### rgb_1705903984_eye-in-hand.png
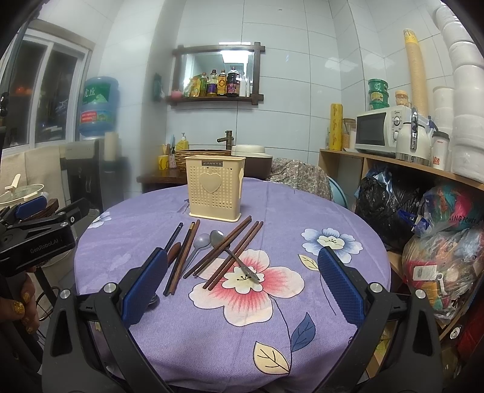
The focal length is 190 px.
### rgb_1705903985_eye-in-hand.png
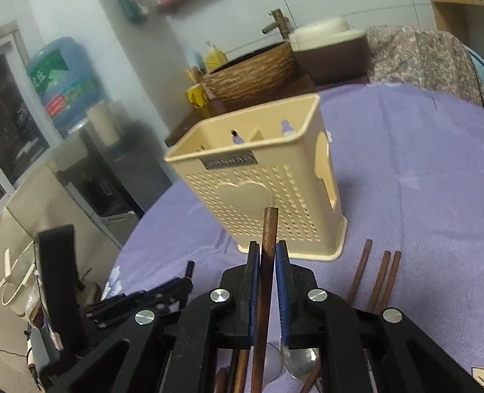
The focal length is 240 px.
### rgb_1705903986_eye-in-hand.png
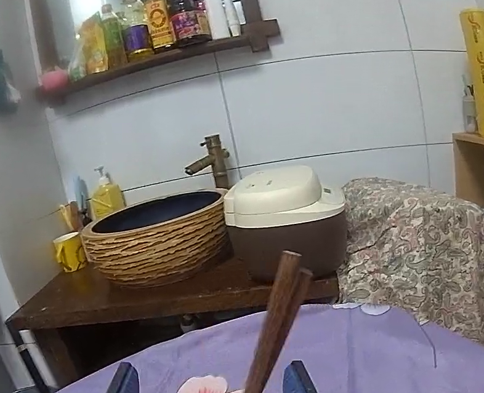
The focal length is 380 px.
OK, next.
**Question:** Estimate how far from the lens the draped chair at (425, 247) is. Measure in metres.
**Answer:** Approximately 0.654 metres

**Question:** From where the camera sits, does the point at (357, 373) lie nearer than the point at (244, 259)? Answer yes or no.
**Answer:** Yes

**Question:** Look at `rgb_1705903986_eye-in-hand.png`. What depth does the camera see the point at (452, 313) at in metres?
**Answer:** Approximately 0.672 metres

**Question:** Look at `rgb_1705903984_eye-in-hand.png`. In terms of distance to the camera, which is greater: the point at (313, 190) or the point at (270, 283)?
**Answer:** The point at (313, 190)

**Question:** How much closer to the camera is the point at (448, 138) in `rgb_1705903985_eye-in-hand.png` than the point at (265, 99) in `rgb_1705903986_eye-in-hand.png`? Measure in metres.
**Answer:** 0.838 metres

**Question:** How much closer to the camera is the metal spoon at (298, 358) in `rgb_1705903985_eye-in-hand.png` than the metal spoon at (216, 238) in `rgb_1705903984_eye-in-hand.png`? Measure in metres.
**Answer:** 0.182 metres

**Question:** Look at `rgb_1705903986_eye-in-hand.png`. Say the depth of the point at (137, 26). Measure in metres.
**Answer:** Approximately 0.985 metres

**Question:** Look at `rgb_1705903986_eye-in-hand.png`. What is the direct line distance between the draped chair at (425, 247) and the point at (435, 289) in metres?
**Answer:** Approximately 0.092 metres

